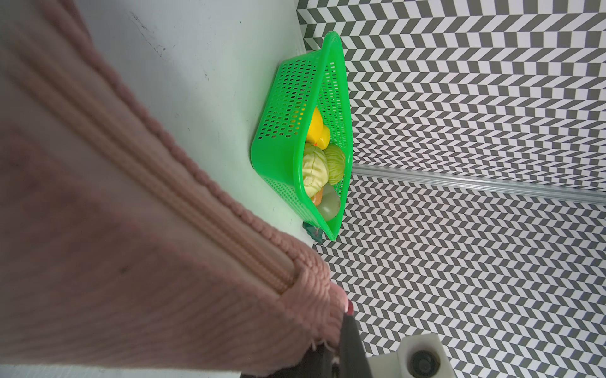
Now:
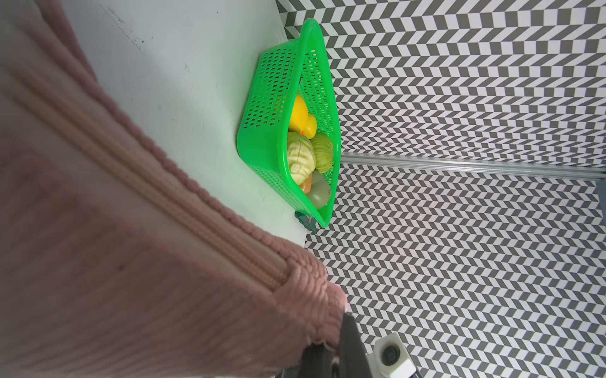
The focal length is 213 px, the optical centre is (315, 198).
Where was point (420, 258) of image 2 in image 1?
[429, 277]
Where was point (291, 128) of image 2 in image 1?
[306, 140]
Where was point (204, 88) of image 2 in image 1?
[222, 97]
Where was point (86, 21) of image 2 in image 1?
[109, 27]
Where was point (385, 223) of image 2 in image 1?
[394, 238]
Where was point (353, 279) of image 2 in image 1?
[359, 294]
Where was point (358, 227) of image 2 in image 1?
[365, 240]
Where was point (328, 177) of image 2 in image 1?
[338, 189]
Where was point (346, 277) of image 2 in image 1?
[351, 291]
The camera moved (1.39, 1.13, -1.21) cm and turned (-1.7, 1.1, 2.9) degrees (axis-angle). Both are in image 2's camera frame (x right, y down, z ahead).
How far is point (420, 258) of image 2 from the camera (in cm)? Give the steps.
In image 1: (429, 277)
Lens distortion: small
Without the rotation = (429, 277) rotated by (1.7, -1.1, -2.9) degrees = (426, 264)
Disparity in x = 426 − 420 = 6 px, too small to triangulate
Depth ≈ 72.0 cm
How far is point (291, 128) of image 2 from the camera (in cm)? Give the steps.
In image 1: (306, 140)
Lens distortion: small
Without the rotation = (306, 140) rotated by (1.7, -1.1, -2.9) degrees = (299, 134)
Disparity in x = 299 − 291 = 8 px, too small to triangulate
Depth ≈ 40.1 cm
